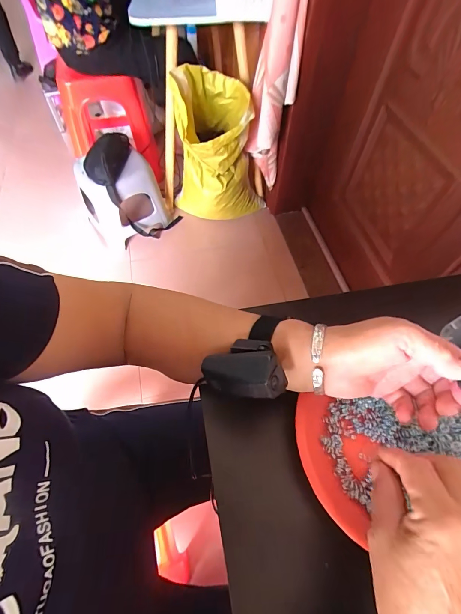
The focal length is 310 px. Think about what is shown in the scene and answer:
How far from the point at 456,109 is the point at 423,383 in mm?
739

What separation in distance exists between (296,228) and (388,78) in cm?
71.6

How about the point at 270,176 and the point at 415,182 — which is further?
the point at 270,176

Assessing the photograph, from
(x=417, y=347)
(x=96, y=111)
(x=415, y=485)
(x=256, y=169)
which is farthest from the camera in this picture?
(x=96, y=111)

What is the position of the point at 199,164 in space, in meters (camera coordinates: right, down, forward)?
(-0.123, -0.571, 1.240)

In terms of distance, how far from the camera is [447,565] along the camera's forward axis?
0.573 feet

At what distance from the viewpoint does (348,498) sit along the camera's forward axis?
0.916 feet

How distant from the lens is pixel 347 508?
10.72 inches

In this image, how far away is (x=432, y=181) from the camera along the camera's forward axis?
828 mm

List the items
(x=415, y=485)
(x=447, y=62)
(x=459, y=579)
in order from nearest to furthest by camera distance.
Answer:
(x=459, y=579)
(x=415, y=485)
(x=447, y=62)

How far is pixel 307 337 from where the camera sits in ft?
0.860

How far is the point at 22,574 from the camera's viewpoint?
18.8 centimetres

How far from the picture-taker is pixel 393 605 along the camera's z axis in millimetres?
184

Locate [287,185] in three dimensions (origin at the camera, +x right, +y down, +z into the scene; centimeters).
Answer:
(27.5, -59.3, 150.6)

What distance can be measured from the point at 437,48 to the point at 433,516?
96.9 centimetres

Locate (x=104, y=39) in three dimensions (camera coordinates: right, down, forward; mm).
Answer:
(-453, -969, 1112)

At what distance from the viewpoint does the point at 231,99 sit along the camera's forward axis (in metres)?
1.194

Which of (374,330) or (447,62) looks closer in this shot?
(374,330)

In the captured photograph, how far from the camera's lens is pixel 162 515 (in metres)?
0.496

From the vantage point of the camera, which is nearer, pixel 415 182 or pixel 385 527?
pixel 385 527

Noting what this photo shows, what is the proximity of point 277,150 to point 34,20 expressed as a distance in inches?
56.83

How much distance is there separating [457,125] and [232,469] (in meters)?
0.866

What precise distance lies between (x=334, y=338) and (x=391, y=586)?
0.504 feet
